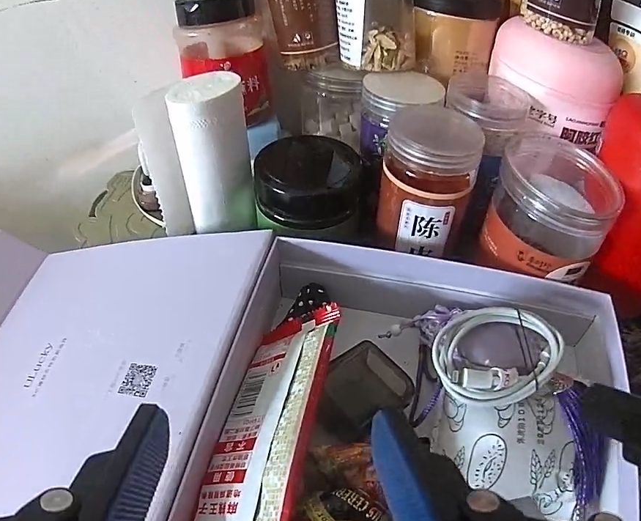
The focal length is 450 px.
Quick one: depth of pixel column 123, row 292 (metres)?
0.272 m.
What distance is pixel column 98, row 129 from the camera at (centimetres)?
38.2 cm.
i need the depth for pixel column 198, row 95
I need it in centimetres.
25.7 cm.
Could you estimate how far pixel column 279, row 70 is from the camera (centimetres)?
34.4 cm.
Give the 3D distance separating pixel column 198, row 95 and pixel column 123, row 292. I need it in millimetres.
134 mm.
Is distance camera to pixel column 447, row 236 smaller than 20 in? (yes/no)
Yes.
